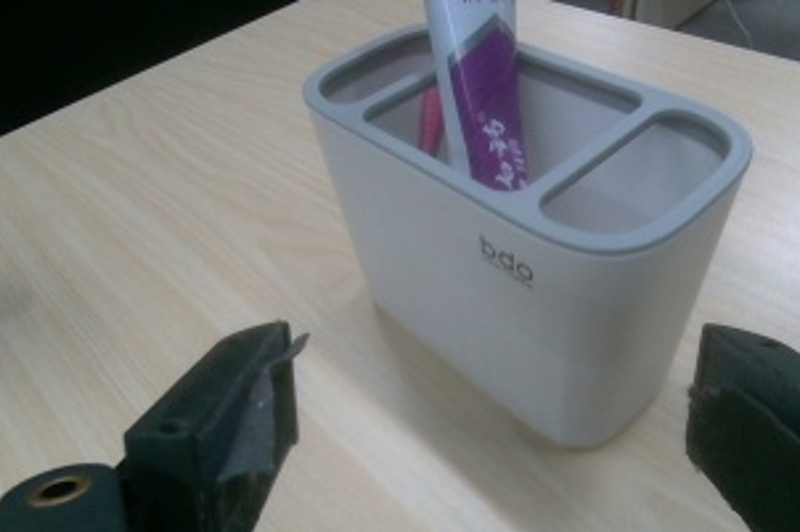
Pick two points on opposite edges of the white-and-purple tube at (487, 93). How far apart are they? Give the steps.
True size ≈ 2.9 cm
Edge pixels: (439, 97), (519, 91)
Size in pixels = sqrt((519 - 439)^2 + (97 - 91)^2) = 80 px
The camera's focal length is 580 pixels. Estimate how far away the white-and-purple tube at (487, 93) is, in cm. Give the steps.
Depth = focal length * true size / size in pixels = 580 * 2.9 / 80 = 21.0 cm
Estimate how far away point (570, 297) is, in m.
0.16
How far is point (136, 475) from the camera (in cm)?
6.5
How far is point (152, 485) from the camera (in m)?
0.07
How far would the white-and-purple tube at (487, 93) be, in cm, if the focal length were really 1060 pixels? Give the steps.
Depth = focal length * true size / size in pixels = 1060 * 2.9 / 80 = 38.4 cm
